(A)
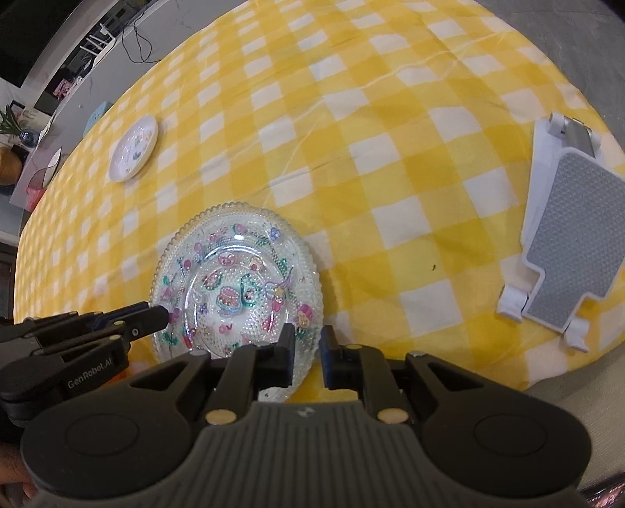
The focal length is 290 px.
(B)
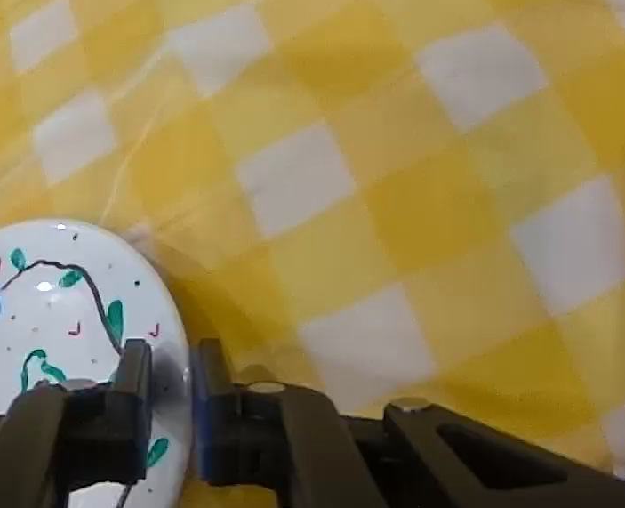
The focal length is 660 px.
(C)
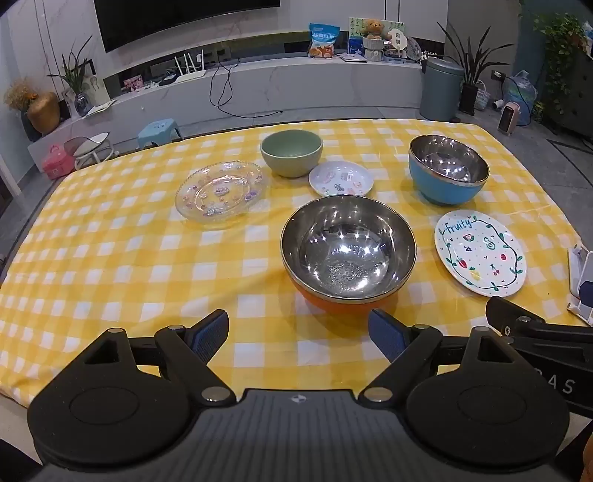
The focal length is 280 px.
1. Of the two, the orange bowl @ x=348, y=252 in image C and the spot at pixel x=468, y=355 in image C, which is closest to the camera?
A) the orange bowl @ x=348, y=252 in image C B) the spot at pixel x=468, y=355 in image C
B
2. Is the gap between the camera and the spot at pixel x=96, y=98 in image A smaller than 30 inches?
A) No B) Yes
A
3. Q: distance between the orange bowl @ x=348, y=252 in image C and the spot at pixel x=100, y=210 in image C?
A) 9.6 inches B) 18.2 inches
B
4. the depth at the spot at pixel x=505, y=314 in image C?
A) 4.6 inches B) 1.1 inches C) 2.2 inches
A
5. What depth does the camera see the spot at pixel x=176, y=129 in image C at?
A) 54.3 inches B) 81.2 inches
A
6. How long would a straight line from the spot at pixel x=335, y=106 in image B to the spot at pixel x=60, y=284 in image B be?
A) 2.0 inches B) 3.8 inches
B
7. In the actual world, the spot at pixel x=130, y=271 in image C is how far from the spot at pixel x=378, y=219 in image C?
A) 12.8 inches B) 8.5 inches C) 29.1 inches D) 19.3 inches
A
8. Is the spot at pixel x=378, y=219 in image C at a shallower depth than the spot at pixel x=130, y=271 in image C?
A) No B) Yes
B
